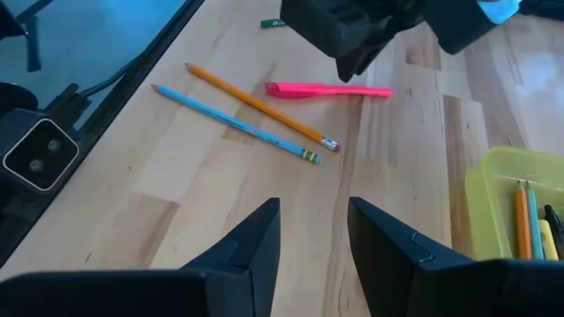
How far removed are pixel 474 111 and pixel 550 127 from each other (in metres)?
0.082

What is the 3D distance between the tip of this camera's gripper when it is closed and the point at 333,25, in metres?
0.118

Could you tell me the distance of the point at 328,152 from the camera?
10.53 inches

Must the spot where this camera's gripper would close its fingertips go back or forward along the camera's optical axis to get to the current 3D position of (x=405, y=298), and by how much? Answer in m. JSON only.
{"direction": "back", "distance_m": 0.047}

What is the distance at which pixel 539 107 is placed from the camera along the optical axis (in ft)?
1.064

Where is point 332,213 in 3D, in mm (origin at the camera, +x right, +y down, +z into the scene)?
(37, 44, 235)

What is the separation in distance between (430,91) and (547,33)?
249mm

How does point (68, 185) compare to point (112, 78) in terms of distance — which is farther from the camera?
point (112, 78)

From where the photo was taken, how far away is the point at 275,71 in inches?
12.55

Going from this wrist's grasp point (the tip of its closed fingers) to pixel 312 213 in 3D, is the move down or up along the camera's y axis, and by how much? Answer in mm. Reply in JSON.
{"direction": "down", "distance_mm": 26}

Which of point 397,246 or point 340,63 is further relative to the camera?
point 340,63

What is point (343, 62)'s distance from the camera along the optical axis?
262 millimetres

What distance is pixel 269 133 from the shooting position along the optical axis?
0.273 m

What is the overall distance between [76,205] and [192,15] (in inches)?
10.41

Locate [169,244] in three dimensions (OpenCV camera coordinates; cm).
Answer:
(-8.8, 6.3, 21.2)

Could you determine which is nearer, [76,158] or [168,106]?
[76,158]

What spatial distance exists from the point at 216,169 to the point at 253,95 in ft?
0.305

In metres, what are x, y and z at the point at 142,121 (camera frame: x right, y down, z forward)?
(-0.137, -0.036, 0.268)

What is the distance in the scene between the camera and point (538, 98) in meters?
0.332

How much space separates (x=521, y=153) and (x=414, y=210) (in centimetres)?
10.2

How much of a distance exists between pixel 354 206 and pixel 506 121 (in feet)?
1.011

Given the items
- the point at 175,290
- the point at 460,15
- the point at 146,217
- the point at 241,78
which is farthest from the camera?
the point at 241,78

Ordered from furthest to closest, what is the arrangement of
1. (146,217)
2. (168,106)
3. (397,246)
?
1. (168,106)
2. (146,217)
3. (397,246)

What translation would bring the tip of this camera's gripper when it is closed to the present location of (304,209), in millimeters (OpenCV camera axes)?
(3, 22, 127)

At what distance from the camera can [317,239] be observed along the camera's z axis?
0.733ft

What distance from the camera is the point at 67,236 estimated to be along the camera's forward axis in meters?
0.209

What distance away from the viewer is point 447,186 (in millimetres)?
259
